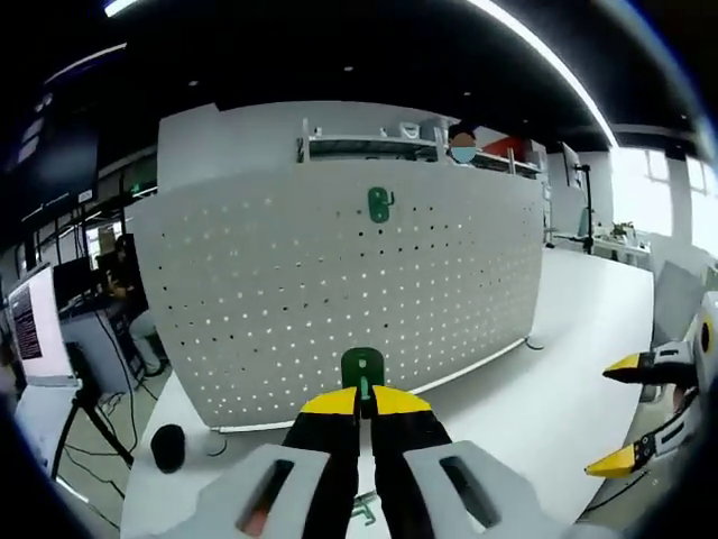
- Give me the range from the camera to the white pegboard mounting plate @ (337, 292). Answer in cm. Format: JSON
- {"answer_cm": 29}
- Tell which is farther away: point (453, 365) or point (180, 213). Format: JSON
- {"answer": "point (453, 365)"}
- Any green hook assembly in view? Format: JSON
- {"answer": true}
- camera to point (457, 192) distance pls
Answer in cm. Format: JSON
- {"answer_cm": 31}
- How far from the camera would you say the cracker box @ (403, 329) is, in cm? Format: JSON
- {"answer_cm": null}
